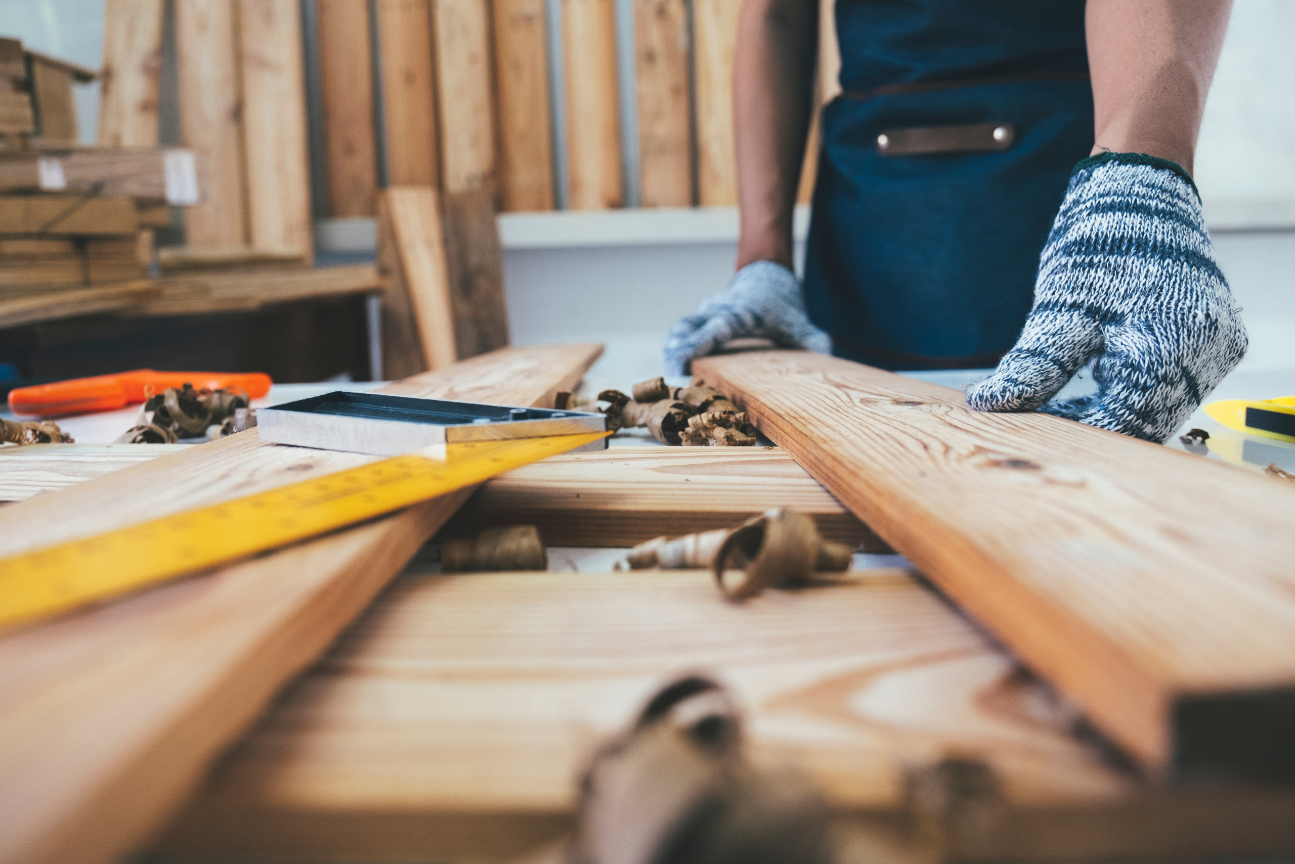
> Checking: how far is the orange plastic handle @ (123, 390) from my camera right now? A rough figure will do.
37 inches
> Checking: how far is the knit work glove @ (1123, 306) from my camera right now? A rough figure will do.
25 inches
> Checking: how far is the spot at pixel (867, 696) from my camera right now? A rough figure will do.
14 inches
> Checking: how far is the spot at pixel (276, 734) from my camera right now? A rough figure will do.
14 inches
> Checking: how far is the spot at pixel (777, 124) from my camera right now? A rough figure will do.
50 inches
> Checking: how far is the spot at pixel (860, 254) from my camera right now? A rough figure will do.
50 inches
